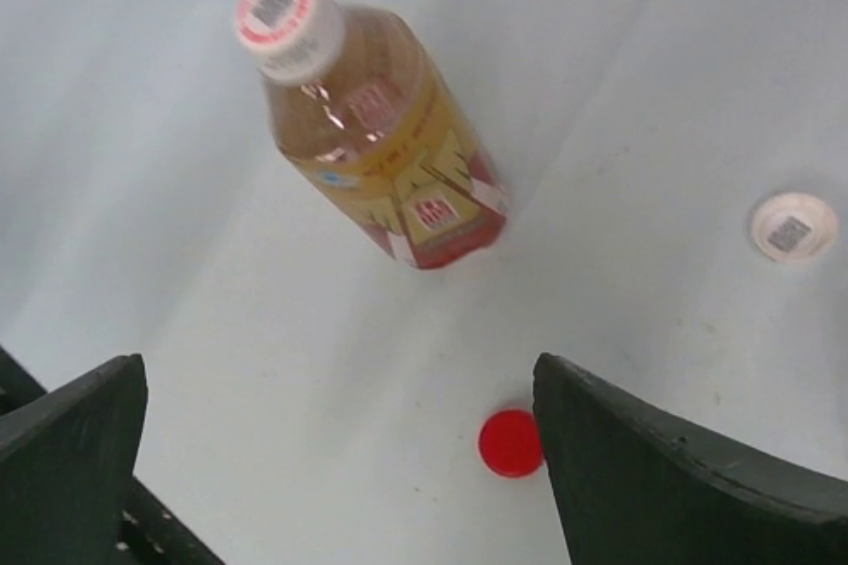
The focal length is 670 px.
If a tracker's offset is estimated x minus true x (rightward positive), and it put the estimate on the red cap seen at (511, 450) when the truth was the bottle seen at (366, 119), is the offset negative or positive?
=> positive
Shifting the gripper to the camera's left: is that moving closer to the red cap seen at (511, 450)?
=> no
